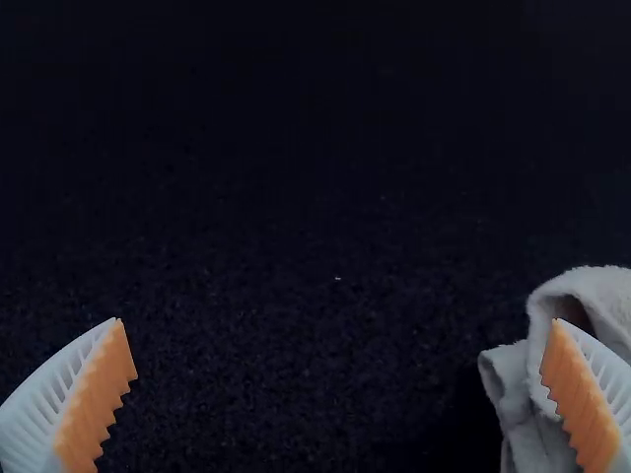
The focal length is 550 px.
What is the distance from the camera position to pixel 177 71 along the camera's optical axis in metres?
0.31

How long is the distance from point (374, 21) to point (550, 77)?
15.2 cm

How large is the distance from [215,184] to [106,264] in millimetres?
69

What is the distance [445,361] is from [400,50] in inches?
9.52

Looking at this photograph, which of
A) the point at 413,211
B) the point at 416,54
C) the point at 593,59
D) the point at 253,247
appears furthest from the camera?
the point at 593,59

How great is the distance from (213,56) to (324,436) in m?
0.25

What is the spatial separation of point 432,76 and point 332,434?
0.845 ft

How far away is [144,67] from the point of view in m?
0.31

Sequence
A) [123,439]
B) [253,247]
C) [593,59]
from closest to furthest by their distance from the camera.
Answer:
[123,439] → [253,247] → [593,59]

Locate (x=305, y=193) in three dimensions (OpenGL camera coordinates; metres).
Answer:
(-0.019, 0.026, -0.266)

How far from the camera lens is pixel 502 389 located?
7.75 inches

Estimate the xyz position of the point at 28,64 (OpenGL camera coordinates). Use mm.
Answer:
(-222, 128, -298)

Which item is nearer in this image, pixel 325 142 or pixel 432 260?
pixel 432 260

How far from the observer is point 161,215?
0.24 m

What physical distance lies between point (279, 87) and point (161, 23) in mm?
120

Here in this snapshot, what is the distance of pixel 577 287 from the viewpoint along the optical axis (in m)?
0.17

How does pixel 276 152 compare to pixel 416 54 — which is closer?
pixel 276 152

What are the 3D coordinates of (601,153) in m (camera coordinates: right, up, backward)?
(0.187, 0.067, -0.348)

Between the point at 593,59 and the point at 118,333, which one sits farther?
the point at 593,59

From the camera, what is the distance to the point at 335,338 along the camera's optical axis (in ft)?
0.72

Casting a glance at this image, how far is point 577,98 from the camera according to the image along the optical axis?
39.0cm

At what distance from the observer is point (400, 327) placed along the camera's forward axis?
9.03 inches

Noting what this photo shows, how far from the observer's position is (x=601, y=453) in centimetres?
8.6
